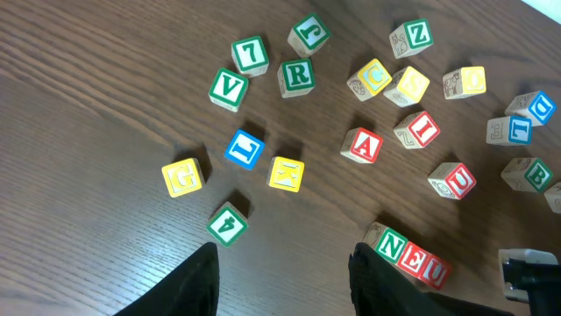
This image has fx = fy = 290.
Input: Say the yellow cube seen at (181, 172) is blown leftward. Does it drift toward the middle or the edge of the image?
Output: the edge
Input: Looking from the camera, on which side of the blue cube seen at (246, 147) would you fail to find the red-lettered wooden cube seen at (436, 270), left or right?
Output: left
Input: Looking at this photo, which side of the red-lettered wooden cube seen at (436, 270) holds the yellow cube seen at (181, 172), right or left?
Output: left
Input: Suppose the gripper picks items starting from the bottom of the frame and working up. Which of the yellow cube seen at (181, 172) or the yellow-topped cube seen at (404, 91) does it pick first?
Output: the yellow cube
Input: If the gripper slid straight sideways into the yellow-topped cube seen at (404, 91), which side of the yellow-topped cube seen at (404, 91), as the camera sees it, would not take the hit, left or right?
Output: right
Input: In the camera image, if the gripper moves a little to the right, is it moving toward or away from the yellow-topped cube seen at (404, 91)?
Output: toward
